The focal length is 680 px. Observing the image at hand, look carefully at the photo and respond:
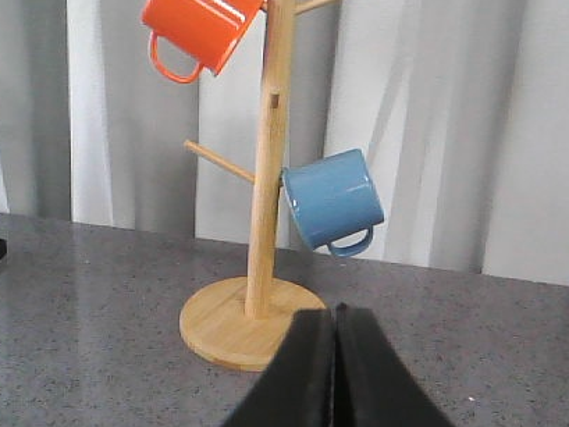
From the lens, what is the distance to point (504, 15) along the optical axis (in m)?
0.630

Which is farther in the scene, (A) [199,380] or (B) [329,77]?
(B) [329,77]

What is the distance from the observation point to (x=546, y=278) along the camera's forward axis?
714 mm

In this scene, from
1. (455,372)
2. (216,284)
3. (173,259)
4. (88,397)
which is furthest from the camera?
(173,259)

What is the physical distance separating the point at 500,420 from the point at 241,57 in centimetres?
39.2

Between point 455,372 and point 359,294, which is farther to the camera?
point 359,294

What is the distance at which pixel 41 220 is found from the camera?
0.762 m

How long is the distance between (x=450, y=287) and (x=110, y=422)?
1.168 feet

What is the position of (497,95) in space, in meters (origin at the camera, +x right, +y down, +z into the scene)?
(0.210, -0.116, 0.661)

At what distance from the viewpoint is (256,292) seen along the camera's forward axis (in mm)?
590

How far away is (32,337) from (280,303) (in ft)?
0.670

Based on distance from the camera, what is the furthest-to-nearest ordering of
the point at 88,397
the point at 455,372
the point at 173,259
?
the point at 173,259
the point at 455,372
the point at 88,397

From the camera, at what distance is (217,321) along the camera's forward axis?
1.936 ft

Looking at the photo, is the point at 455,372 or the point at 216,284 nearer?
the point at 455,372

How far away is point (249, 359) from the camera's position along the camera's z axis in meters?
0.550

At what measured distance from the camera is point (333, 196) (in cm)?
53.0

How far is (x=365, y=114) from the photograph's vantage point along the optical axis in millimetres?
666

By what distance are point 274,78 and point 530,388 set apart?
0.324 m

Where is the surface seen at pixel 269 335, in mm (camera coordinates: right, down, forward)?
(-12, 102, 577)

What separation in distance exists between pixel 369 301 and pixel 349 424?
577mm

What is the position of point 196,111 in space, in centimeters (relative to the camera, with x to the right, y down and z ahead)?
(-9.0, -10.5, 71.4)

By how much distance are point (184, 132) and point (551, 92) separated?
371 millimetres

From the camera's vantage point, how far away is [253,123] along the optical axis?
68.2 centimetres
